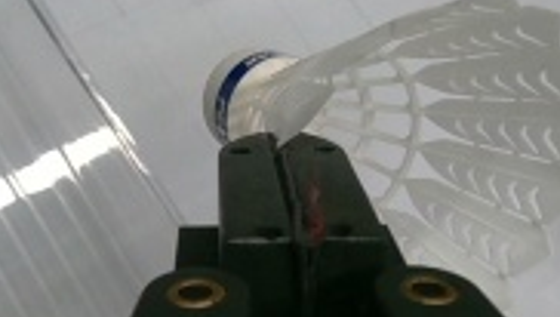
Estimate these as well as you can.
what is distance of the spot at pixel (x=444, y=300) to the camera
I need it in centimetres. around 7.9 centimetres
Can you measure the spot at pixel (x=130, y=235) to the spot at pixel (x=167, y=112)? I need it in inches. around 2.0 inches
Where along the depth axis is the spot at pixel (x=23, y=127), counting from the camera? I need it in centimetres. around 24.1 centimetres
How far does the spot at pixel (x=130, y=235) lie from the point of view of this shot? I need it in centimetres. around 23.5 centimetres
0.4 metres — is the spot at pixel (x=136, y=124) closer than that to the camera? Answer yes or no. yes
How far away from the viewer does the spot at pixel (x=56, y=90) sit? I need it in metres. around 0.249 metres
